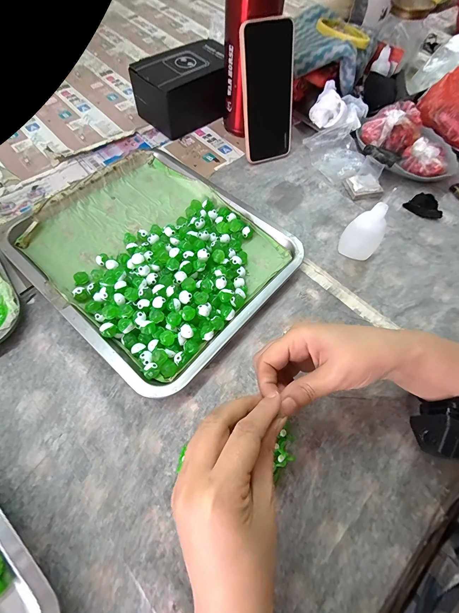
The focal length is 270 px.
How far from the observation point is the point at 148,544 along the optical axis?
22.2 centimetres

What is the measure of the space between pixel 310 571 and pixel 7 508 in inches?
9.93

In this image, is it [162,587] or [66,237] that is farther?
[66,237]

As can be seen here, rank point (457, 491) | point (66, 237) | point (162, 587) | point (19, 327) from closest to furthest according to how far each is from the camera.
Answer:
point (162, 587)
point (457, 491)
point (19, 327)
point (66, 237)

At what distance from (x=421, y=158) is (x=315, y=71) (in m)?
0.224

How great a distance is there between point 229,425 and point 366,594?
0.182 meters

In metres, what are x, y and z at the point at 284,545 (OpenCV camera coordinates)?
(0.045, 0.195, 0.225)

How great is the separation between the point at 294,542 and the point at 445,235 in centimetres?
42.1

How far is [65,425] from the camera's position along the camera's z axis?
0.263 meters

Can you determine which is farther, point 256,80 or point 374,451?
point 256,80

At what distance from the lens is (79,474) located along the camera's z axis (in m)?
0.244

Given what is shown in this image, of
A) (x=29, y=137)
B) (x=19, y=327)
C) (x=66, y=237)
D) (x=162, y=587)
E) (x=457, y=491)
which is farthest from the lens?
(x=29, y=137)

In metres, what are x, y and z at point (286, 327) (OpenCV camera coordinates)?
(0.066, 0.025, 0.318)

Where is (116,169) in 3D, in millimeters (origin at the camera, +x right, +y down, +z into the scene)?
(-166, -201, 404)

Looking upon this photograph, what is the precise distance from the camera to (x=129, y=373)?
0.880ft

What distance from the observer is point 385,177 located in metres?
0.448

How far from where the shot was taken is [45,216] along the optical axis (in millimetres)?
363

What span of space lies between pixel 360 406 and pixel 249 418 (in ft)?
0.517

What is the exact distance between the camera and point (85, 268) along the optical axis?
34.3cm

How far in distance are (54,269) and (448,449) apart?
43.4 cm

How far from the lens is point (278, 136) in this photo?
17.25 inches

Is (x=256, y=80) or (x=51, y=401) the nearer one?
(x=51, y=401)

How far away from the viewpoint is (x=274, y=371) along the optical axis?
0.710 feet
